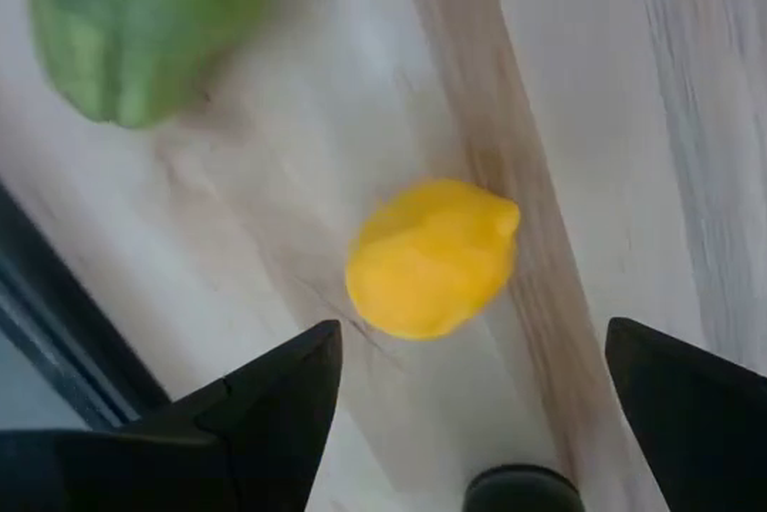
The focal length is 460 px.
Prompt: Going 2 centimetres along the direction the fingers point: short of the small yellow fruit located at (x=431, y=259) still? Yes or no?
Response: Yes

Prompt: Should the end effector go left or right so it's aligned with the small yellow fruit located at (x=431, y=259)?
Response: left

